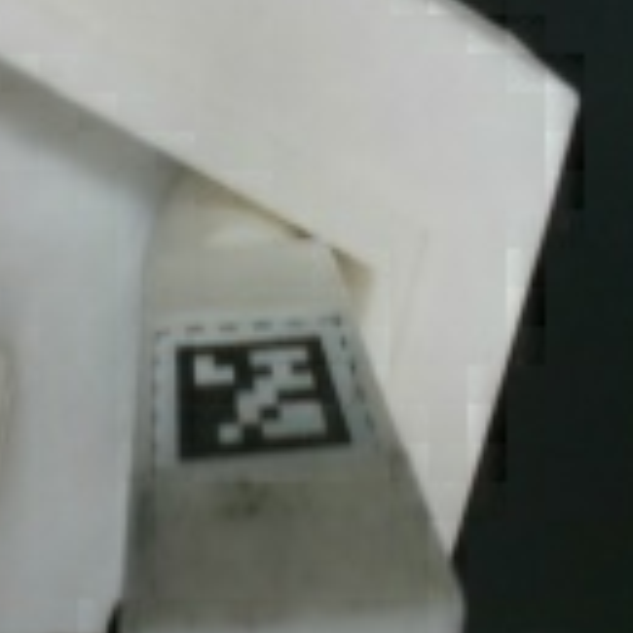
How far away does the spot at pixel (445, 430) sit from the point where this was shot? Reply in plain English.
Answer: The spot at pixel (445, 430) is at a depth of 14.5 cm.
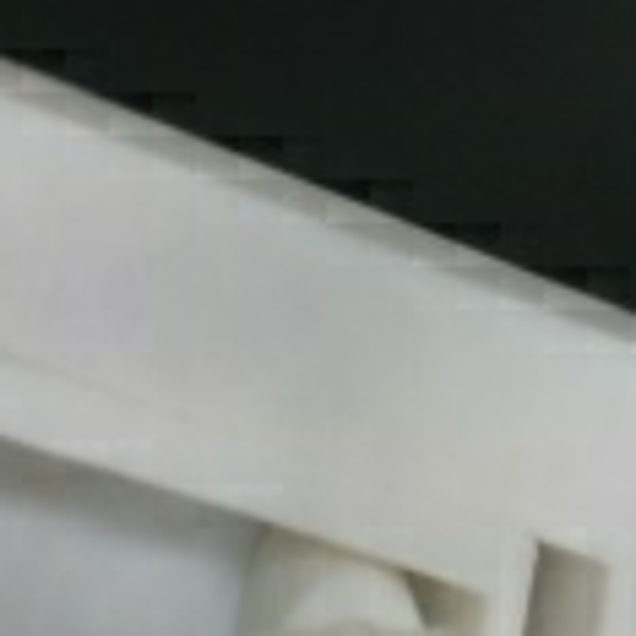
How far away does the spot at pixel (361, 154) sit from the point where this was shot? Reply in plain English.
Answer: The spot at pixel (361, 154) is at a depth of 15.2 cm.
